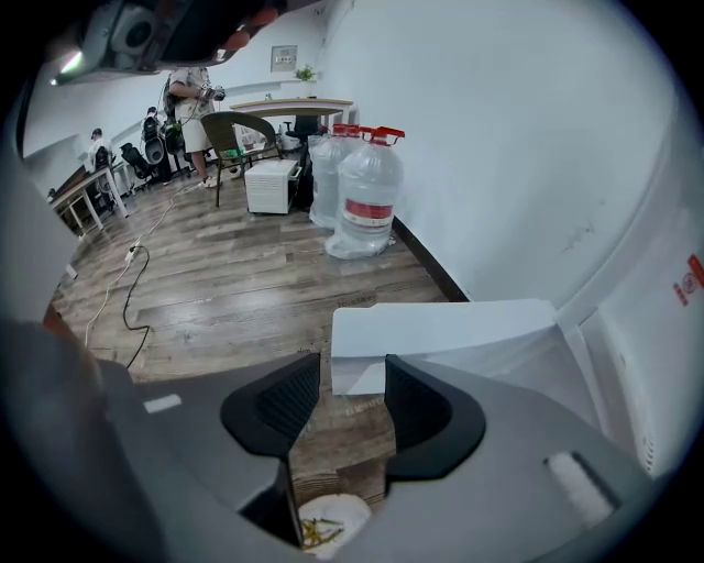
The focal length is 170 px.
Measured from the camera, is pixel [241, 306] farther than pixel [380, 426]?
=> Yes.
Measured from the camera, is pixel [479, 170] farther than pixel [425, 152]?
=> No.
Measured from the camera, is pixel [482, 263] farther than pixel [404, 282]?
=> No.
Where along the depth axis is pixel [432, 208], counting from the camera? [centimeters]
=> 63.7 cm.
